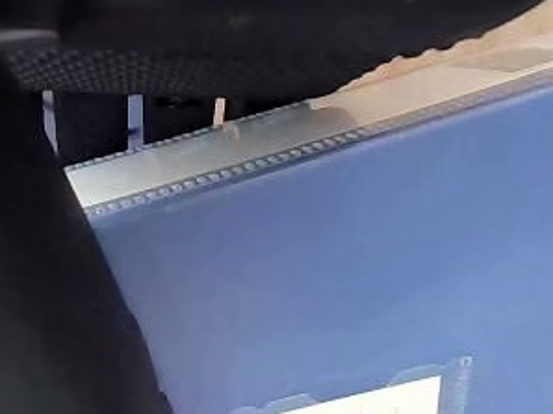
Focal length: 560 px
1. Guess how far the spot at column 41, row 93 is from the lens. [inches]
It's 3.2 inches away.
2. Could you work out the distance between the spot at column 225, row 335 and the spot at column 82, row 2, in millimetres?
Roughly 60 millimetres.
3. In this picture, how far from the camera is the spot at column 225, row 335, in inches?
3.9 inches or so.
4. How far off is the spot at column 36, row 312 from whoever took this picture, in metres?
It's 0.059 metres away.
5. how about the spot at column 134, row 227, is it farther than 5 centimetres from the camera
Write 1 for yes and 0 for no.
1
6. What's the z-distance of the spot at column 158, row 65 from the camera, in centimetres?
Approximately 7.8 centimetres.
